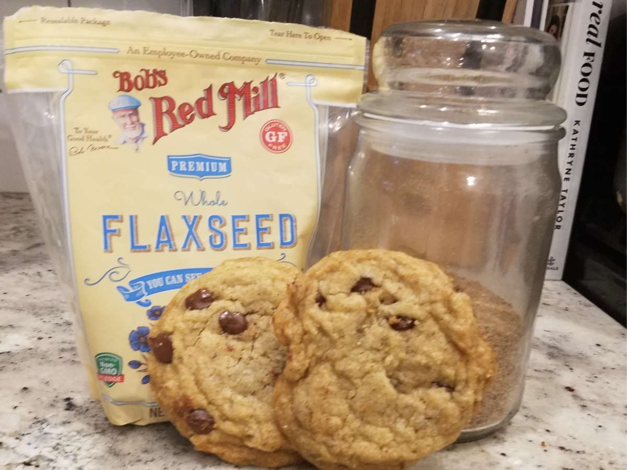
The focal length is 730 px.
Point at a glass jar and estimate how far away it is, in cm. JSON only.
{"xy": [463, 174], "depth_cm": 36.5}
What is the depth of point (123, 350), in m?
0.377
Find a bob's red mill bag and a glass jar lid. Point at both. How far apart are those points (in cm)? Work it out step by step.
Bob's red mill bag: pixel (170, 160), depth ≈ 38.6 cm
Glass jar lid: pixel (464, 74), depth ≈ 35.9 cm
Difference across the image ≈ 15.5 cm
Depth difference = 38.6 - 35.9 = 2.7 cm
Straight-line distance = sqrt(difference across the image^2 + depth difference^2) = sqrt(15.5^2 + 2.7^2) = 15.7 cm
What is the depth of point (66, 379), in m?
0.405
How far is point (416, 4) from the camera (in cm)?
49.5
